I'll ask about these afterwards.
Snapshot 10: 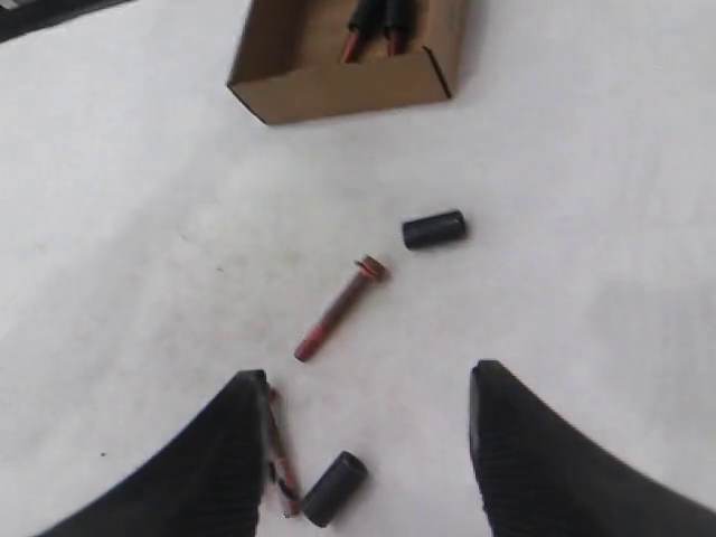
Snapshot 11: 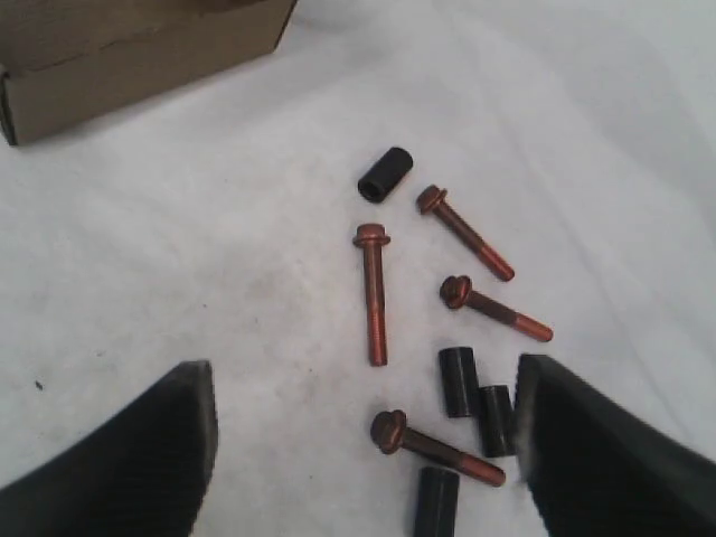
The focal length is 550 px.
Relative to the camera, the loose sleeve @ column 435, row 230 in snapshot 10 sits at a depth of 33.6 cm.
